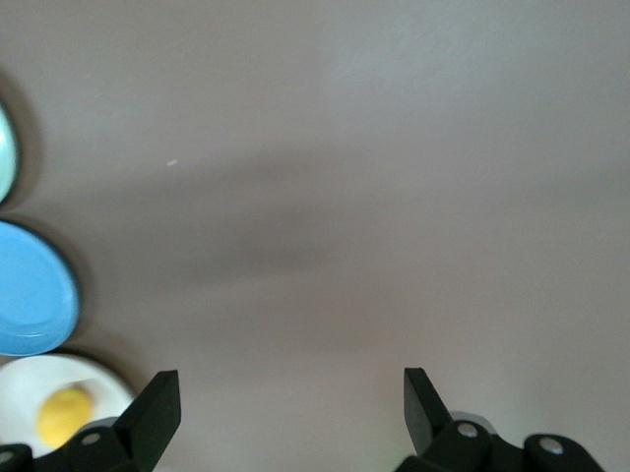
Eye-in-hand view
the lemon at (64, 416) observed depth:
51.3 centimetres
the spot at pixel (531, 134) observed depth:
42.1 centimetres
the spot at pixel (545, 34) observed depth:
38.8 centimetres
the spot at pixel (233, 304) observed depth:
51.5 centimetres
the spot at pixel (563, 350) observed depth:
50.8 centimetres
